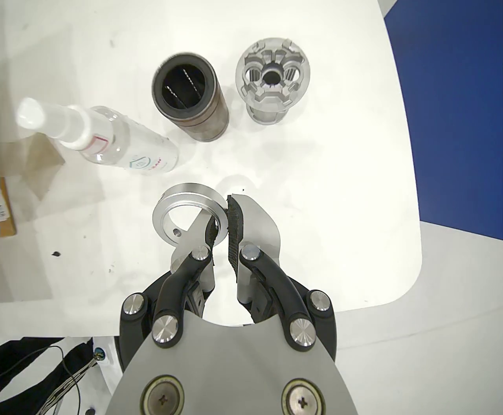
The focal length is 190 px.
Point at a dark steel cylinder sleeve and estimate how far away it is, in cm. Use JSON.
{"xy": [196, 106], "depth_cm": 13.6}
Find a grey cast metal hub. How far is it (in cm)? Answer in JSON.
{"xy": [271, 83], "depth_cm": 14.7}
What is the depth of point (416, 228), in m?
0.20
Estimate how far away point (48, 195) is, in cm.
22.9
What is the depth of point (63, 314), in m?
0.24
